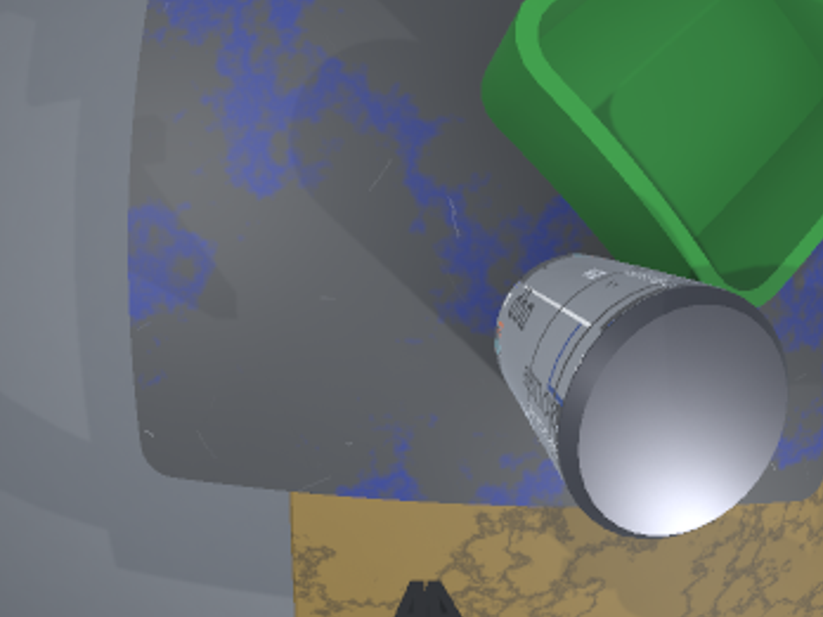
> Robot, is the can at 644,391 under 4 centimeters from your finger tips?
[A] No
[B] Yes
A
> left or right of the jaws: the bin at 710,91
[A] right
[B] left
A
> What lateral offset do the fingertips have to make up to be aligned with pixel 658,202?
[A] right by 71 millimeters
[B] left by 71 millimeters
A
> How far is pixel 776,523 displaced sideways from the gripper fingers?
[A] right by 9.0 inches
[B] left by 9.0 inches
A
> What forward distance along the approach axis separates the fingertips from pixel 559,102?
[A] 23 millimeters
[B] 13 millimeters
A
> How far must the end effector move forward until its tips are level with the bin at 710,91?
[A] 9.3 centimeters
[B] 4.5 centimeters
A
